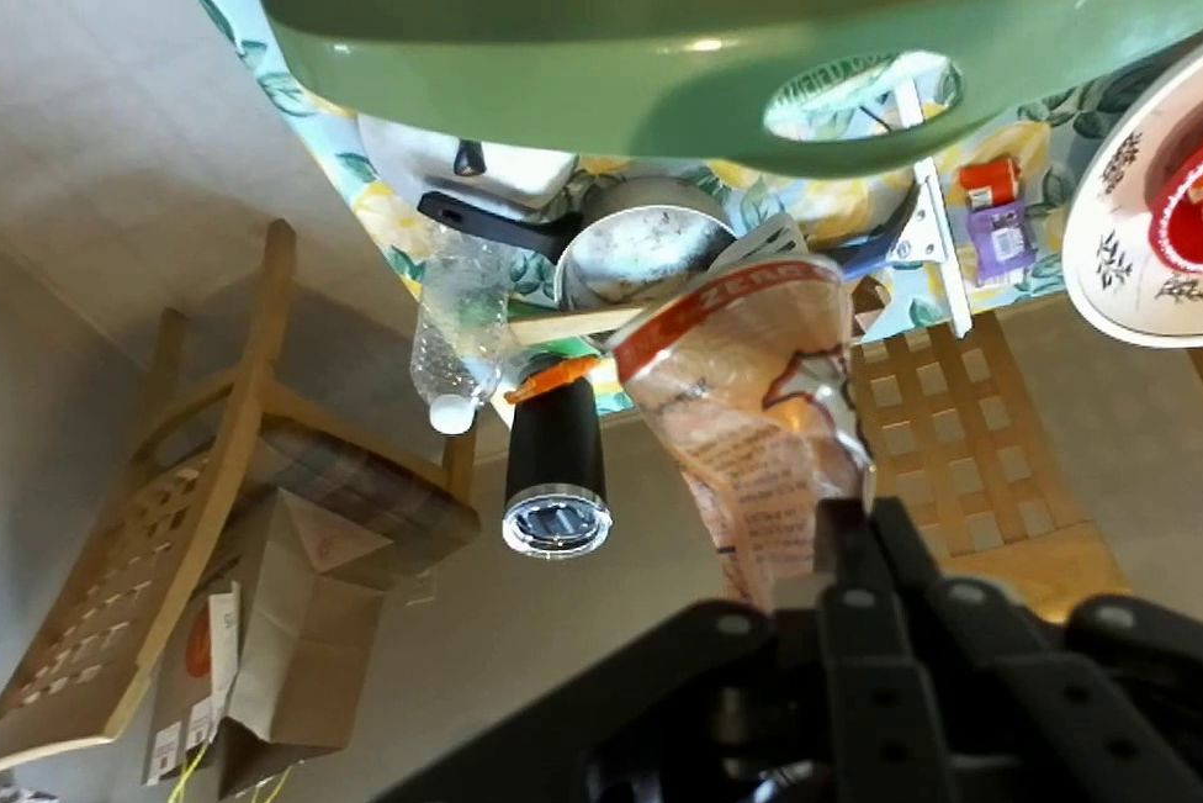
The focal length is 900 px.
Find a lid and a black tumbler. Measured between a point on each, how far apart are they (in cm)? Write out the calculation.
Lid: pixel (449, 408), depth ≈ 63.6 cm
Black tumbler: pixel (558, 513), depth ≈ 77.7 cm
Offset in the image plane ≈ 10.0 cm
Depth offset = 77.7 - 63.6 = 14.1 cm
Distance = √(offset in the image plane² + depth offset²) = √(10.0² + 14.1²) = 17.3 cm
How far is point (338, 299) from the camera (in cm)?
179.0
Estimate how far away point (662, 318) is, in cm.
17.1
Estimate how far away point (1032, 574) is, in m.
0.965
